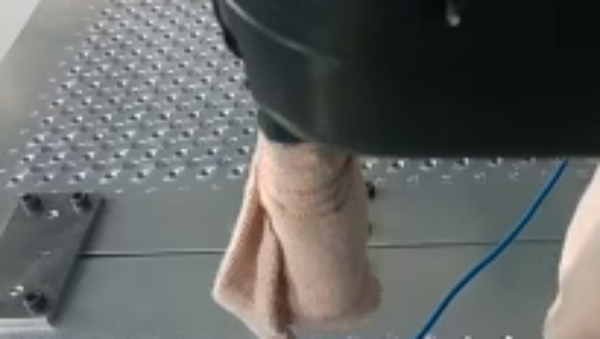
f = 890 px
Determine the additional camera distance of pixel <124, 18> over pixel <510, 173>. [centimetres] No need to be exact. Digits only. 21
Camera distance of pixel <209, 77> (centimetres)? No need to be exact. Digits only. 65
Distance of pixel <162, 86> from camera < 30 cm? no
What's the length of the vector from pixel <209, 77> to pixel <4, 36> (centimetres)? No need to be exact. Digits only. 141
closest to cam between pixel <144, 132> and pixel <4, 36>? pixel <144, 132>
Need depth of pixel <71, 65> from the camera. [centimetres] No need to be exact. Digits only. 69
